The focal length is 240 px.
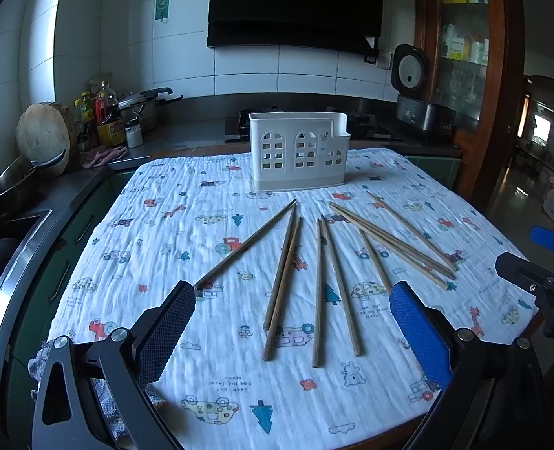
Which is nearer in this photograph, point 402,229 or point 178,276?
point 178,276

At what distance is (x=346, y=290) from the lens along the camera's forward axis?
0.272 metres

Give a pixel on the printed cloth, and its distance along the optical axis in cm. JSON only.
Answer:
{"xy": [152, 236], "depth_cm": 34.9}

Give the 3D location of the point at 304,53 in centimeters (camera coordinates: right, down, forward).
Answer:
(13.2, -89.3, 103.0)

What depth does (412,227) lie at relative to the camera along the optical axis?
0.360m

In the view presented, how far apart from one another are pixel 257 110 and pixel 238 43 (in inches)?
14.42

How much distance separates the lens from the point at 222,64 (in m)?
1.001

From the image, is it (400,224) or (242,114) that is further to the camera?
(242,114)

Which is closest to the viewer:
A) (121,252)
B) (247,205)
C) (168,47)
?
(121,252)

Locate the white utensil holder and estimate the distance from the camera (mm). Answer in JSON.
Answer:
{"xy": [298, 150], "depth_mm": 428}

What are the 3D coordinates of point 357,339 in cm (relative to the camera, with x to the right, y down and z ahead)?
(8.1, 11.8, 21.8)

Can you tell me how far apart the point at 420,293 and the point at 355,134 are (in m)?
0.825

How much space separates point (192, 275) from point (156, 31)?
1257 mm

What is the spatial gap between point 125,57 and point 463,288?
1.537m

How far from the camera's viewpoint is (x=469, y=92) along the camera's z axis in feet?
2.713

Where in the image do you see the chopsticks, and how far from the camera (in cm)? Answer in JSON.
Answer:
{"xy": [319, 295], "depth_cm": 26.3}

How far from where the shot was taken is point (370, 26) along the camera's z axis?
881mm

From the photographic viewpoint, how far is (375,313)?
0.794ft

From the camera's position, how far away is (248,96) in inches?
43.63

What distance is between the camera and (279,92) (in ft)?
3.753
